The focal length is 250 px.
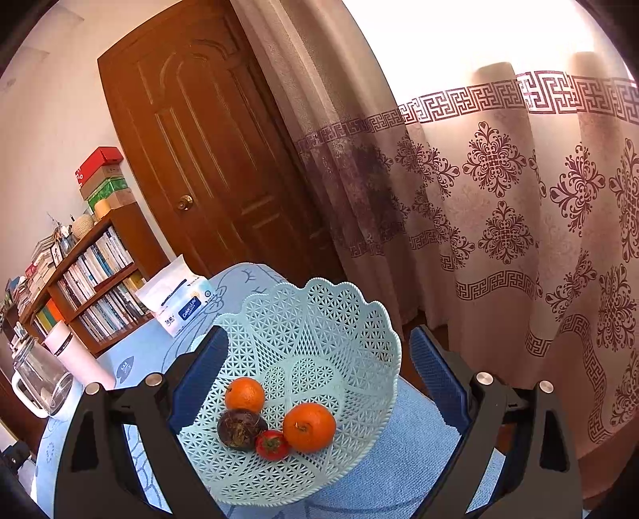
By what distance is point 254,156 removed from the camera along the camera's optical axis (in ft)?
3.39

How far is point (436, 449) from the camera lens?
0.11 m

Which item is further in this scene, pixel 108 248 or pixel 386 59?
pixel 108 248

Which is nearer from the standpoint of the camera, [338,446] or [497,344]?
[338,446]

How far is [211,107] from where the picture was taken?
2.942 ft

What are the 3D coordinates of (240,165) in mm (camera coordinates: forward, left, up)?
(1035, 356, 442)

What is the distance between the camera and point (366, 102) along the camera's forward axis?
22.48 inches

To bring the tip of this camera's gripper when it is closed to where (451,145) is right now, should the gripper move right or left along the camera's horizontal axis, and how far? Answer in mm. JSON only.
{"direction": "right", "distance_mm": 230}

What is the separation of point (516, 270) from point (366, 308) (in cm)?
45.5

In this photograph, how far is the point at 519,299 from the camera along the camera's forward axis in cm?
42.6

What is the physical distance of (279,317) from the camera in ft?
0.85

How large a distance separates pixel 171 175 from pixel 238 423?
1.17 meters

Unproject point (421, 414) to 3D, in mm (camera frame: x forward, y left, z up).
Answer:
(142, -76, -111)

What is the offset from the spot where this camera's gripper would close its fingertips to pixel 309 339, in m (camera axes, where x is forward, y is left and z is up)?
(0.115, 0.009, -0.043)

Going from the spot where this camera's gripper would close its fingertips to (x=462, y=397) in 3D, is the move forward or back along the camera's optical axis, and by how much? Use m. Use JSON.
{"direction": "back", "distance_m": 0.069}

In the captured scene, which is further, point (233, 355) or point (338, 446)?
point (233, 355)

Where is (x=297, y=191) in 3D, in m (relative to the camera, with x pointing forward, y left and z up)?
(1.133, 0.093, 0.332)

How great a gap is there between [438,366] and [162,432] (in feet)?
0.31

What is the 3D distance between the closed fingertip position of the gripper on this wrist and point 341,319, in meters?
0.10

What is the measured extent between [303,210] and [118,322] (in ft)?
3.99

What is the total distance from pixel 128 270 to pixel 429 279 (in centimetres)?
126.3

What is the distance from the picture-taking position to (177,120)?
87.8 cm

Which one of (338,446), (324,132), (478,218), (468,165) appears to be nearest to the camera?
(338,446)

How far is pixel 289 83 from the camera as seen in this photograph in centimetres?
61.6

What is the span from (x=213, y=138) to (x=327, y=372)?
3.666 feet

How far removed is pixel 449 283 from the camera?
23.46 inches

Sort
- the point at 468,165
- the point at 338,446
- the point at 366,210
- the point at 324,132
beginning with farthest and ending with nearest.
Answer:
the point at 366,210
the point at 324,132
the point at 468,165
the point at 338,446
